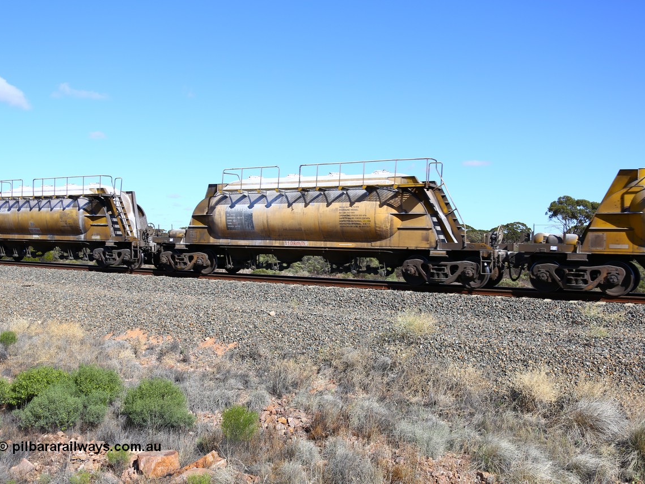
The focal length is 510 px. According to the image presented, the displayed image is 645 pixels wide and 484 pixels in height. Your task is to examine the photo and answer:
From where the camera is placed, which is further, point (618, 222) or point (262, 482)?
point (618, 222)

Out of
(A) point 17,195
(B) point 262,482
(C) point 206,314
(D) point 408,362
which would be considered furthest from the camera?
(A) point 17,195

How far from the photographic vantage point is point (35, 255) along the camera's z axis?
26380mm

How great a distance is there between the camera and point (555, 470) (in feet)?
17.7

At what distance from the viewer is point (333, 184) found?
16.7 m

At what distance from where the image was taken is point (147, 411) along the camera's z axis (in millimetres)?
6438

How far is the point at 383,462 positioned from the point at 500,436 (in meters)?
1.59

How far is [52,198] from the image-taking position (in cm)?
2391

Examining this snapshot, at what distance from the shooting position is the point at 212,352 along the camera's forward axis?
9.71 m

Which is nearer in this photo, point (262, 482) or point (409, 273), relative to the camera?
point (262, 482)

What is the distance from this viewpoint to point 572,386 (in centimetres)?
710

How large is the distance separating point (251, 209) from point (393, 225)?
518cm

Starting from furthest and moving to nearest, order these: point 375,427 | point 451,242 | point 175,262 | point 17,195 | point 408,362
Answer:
point 17,195 > point 175,262 > point 451,242 > point 408,362 > point 375,427

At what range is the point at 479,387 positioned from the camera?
7382 millimetres

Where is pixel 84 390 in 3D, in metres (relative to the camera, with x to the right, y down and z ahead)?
(-3.23, 2.01, 7.03)

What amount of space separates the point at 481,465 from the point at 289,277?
12.4 meters

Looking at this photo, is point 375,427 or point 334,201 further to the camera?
point 334,201

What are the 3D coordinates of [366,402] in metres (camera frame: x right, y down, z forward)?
(0.60, 2.19, 6.99)

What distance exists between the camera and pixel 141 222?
23.7 metres

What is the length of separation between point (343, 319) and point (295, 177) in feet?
26.6

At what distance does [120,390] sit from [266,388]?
6.87 ft

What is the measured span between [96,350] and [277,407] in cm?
429

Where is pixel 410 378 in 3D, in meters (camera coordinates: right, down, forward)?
(1.34, 2.07, 7.77)
